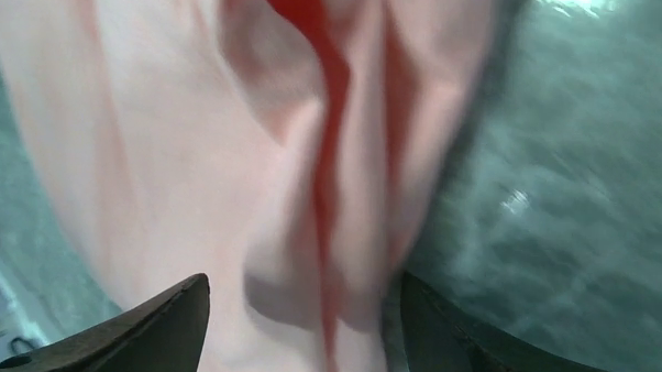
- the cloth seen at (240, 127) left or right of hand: left
